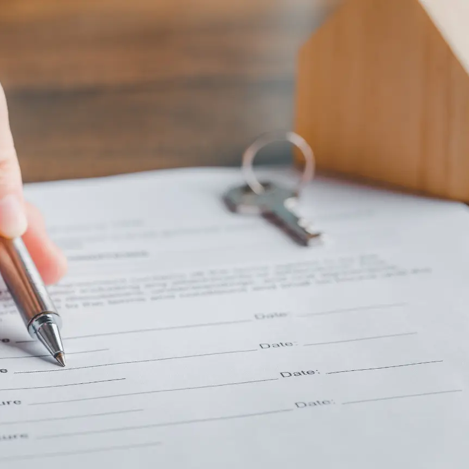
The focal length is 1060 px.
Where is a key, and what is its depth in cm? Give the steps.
Position in the image: (274, 210)
Edges: (232, 188), (322, 236)
Size in the image = sqrt((322 - 232)^2 + (236 - 188)^2) = 102 px
Real size: about 3.9 cm
Depth = focal length * real size / size in the image = 1060 * 3.9 / 102 = 40.5 cm
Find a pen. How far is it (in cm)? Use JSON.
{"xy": [25, 286], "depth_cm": 32.8}
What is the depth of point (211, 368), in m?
0.305
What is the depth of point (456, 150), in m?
0.389
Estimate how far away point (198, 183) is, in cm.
43.5
